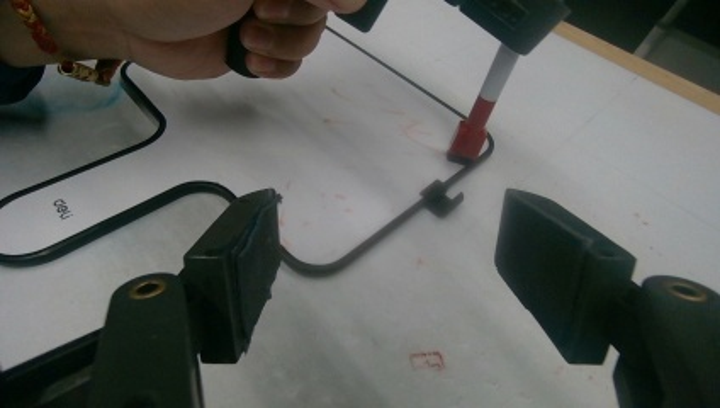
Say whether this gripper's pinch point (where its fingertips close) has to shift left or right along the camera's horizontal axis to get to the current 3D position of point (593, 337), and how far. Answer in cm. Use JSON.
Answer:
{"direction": "right", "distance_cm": 3.8}

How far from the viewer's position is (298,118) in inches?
8.93

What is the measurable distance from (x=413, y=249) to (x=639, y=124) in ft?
0.758

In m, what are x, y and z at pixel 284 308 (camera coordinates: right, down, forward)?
(-0.031, 0.044, 0.153)

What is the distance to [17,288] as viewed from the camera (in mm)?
145

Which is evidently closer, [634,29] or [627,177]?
[627,177]

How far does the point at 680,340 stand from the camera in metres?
0.054

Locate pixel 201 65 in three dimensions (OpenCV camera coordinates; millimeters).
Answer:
(-77, -67, 178)

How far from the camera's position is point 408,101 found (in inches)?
10.00

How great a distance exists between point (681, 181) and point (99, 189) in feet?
1.140

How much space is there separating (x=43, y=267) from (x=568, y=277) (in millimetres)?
189

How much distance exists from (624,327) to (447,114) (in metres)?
0.201

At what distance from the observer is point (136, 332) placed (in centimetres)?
5.6

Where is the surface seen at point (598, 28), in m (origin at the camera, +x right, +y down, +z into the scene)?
(0.911, -0.668, 1.394)

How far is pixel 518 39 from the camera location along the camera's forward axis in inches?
5.93

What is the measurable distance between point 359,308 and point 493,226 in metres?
0.088

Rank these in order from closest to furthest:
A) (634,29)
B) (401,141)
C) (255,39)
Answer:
(255,39)
(401,141)
(634,29)

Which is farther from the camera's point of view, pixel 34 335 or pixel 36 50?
pixel 36 50

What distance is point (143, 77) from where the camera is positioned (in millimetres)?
232

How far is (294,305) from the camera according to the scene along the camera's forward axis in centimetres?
15.5

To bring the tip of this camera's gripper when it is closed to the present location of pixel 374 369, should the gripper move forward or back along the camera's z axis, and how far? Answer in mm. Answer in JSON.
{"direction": "forward", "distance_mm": 31}

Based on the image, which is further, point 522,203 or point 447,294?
point 447,294

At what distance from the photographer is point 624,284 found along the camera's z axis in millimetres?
70

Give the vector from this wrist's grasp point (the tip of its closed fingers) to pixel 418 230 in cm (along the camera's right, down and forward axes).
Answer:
(2.1, 0.7, 7.7)

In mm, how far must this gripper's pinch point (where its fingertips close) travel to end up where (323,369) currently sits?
67

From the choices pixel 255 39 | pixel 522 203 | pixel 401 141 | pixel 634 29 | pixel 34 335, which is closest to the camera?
pixel 522 203

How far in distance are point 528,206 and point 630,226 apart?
0.552 feet
